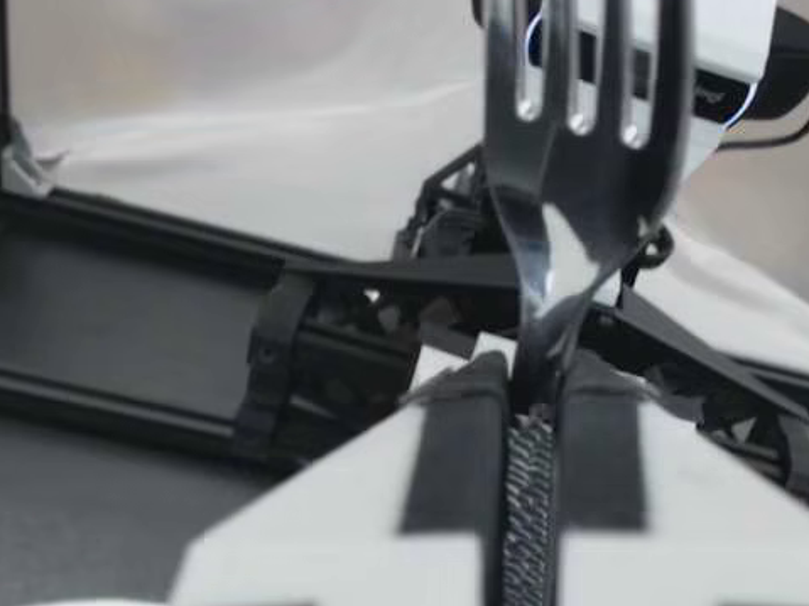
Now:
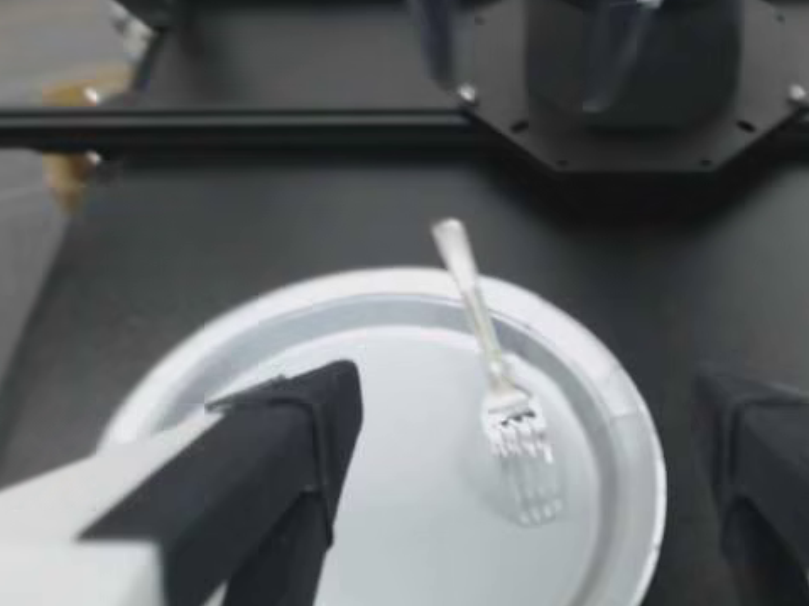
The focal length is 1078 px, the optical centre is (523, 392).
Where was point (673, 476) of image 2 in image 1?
out of view
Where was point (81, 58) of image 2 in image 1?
out of view
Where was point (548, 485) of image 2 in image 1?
out of view
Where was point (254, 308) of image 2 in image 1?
out of view
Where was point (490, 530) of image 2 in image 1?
out of view
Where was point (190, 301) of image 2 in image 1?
out of view
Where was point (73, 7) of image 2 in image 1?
out of view
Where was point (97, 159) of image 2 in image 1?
out of view
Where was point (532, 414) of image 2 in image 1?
out of view
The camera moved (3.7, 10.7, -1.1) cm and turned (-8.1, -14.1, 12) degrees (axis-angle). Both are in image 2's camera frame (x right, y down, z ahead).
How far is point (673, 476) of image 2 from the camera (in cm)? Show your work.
Same point in image 1: out of view, so can't triangulate
Depth ≈ 48.5 cm
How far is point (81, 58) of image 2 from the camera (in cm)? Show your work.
Same point in image 1: out of view, so can't triangulate
Depth ≈ 70.4 cm
